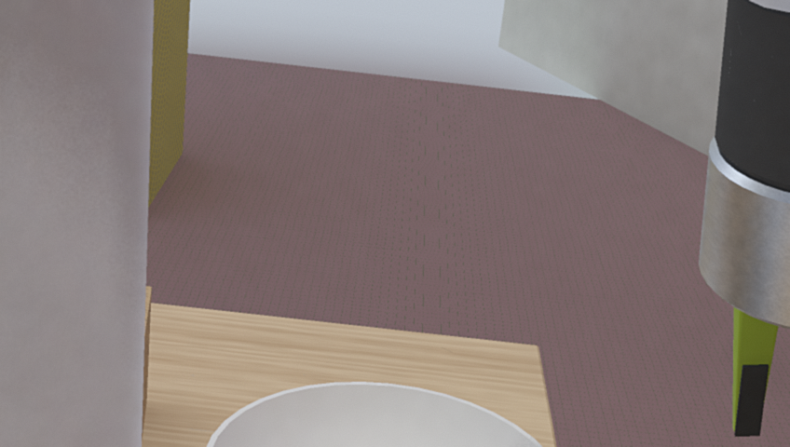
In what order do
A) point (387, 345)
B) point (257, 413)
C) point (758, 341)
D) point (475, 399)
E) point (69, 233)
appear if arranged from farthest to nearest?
point (387, 345) → point (475, 399) → point (257, 413) → point (758, 341) → point (69, 233)

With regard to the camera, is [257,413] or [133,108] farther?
[257,413]

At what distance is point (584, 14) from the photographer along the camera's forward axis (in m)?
5.233

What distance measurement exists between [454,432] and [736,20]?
357mm

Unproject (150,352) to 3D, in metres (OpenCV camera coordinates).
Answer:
(-0.157, 0.083, 0.800)

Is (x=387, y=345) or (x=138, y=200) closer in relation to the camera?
(x=138, y=200)

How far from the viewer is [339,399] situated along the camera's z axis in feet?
2.242

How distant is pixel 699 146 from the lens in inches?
180.88

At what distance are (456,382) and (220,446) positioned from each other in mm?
226

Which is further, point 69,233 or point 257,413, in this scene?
point 257,413

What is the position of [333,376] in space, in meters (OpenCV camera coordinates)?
(-0.039, 0.098, 0.796)

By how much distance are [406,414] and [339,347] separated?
0.156 meters

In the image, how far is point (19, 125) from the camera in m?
0.204

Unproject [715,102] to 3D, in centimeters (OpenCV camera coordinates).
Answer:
(115.3, -43.5, 450.0)

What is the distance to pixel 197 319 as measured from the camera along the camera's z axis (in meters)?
0.851

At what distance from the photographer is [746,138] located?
38.3 centimetres

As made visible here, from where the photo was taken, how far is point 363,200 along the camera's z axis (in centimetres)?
370.1

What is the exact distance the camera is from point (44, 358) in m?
0.224

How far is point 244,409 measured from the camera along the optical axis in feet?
2.126

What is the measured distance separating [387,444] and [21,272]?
486 mm

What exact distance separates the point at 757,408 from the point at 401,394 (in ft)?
0.749

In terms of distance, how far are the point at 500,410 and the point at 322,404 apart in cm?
14.6

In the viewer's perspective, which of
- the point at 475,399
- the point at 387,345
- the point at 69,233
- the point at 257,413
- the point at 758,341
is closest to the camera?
the point at 69,233
